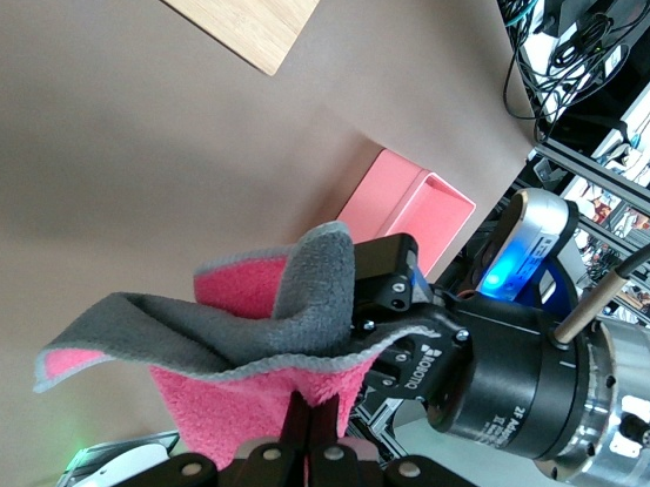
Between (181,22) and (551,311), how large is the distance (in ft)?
1.356

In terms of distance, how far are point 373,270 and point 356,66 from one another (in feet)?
1.654

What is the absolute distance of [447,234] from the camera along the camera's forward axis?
0.973 meters

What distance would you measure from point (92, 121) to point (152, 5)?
0.122 meters

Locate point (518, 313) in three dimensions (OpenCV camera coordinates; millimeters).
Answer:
(97, 35, 224)

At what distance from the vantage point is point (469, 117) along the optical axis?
914mm

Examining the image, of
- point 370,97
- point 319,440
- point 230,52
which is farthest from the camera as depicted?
point 370,97

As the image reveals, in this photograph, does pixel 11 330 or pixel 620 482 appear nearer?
pixel 620 482

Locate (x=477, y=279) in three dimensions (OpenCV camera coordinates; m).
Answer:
(0.087, 0.021, 0.256)

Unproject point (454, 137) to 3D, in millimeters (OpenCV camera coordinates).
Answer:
(264, -216, 921)

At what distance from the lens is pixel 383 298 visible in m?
0.186

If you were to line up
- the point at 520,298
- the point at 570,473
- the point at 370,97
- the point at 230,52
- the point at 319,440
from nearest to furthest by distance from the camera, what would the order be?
the point at 319,440 < the point at 570,473 < the point at 520,298 < the point at 230,52 < the point at 370,97

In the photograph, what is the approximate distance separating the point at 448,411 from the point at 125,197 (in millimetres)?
427

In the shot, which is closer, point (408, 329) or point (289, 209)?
point (408, 329)

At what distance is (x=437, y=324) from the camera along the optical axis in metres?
0.203

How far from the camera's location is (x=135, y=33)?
16.58 inches

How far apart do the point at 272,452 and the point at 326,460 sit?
1.5 centimetres

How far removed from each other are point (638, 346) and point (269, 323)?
0.605 feet

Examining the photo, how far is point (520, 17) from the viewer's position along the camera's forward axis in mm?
830

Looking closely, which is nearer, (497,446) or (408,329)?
(408,329)

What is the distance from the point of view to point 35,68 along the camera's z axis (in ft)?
1.273

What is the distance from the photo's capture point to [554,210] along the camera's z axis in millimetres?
226

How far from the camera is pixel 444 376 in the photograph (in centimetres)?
22.1
